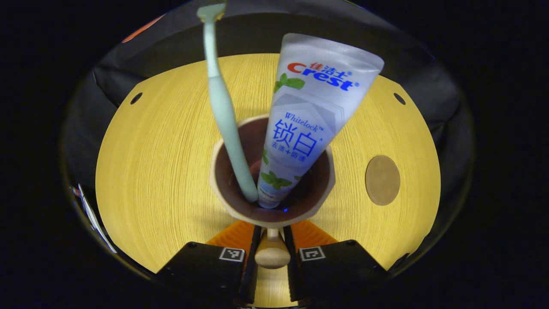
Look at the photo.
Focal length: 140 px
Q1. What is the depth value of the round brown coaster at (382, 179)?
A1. about 0.213 metres

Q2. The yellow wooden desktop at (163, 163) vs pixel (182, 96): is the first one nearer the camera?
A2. yes

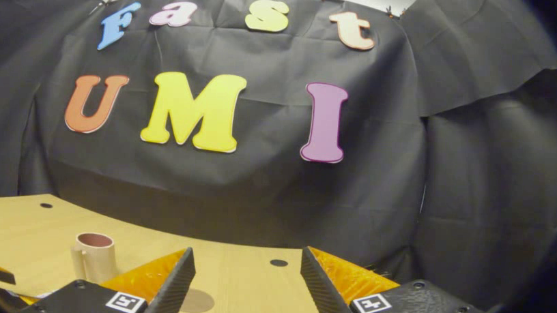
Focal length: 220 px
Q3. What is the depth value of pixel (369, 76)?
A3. about 0.746 metres

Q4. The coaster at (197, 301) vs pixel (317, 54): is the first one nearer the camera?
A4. yes

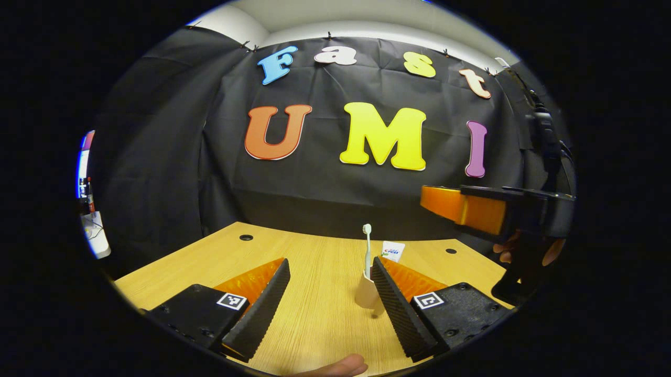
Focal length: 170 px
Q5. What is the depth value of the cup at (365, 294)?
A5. about 0.261 metres

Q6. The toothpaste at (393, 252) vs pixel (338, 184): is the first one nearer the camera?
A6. yes

